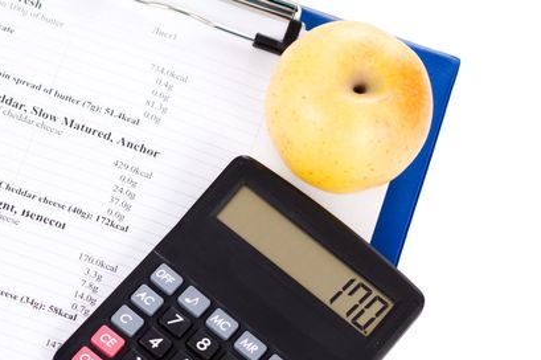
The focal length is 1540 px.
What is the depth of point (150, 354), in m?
0.646
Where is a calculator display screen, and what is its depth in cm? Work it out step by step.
Location: (306, 261)
Endpoints: (228, 201), (381, 320)
Apparent span = √((381 - 228)² + (320 - 201)²) = 194 px
Real span ≈ 8.4 cm
Depth = focal length × real span / apparent span = 1540 × 8.4 / 194 = 66.7 cm
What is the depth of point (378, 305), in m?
0.657
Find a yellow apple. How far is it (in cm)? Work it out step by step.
Location: (348, 106)
Endpoints: (327, 189), (371, 25)
Apparent span = √((371 - 327)² + (189 - 25)²) = 170 px
Real span ≈ 7.0 cm
Depth = focal length × real span / apparent span = 1540 × 7.0 / 170 = 63.4 cm
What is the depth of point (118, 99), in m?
0.692
